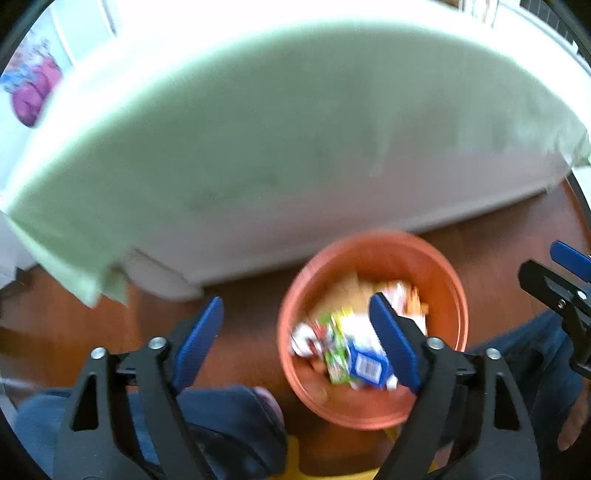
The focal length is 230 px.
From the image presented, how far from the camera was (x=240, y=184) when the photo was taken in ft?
0.50

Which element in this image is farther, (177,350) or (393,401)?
(393,401)

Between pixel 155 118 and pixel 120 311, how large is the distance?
63.3 centimetres

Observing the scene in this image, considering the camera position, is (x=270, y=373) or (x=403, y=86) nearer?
(x=403, y=86)

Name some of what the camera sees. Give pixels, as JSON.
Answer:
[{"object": "orange bin", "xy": [440, 266]}]

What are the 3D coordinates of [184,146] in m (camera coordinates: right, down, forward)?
(-0.063, -0.053, 0.108)

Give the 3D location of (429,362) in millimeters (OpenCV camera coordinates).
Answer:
(45, 41, 60)

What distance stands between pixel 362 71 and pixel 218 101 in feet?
0.25

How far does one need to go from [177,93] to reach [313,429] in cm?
54.9

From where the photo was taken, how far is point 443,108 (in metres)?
0.12

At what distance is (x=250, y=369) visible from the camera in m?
0.40

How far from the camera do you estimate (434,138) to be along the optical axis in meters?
0.15

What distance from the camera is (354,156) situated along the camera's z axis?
0.15 meters

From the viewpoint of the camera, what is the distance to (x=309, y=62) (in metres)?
0.08

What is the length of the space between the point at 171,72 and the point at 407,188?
0.756 ft

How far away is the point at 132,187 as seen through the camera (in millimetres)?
117

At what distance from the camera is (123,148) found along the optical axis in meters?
0.09

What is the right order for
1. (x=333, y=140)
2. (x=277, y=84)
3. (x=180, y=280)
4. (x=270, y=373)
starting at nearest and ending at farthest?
1. (x=277, y=84)
2. (x=333, y=140)
3. (x=180, y=280)
4. (x=270, y=373)
